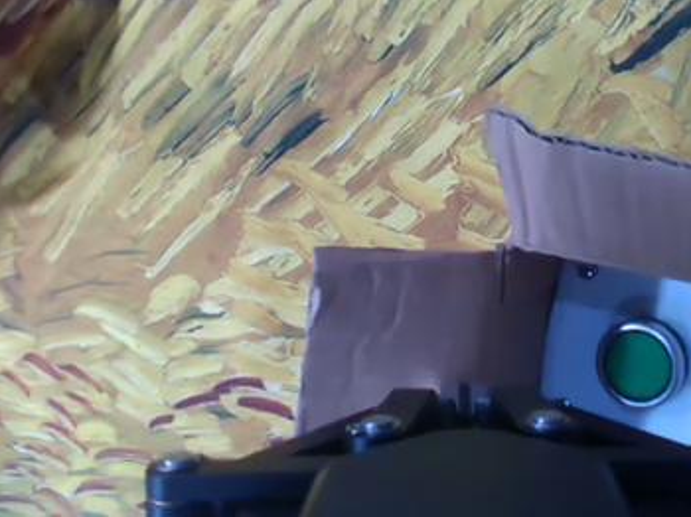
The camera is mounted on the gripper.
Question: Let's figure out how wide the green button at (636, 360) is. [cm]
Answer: about 2 cm

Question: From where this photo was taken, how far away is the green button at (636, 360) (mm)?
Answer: about 303 mm

